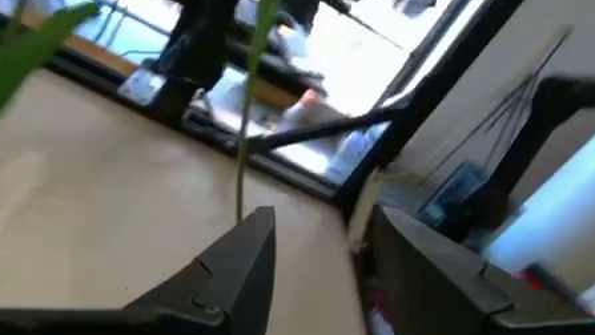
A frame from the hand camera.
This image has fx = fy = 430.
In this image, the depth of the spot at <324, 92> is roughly one hundred nineteen centimetres.
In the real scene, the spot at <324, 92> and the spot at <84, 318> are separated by one hundred eighteen centimetres, point to point.
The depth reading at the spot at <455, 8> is three hundred nine centimetres.
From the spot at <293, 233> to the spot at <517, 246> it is three hundred ten centimetres.
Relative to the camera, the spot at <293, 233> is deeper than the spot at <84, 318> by sixty-six centimetres.
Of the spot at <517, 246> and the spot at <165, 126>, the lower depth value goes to the spot at <165, 126>.
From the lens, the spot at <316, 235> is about seventy-three centimetres away.
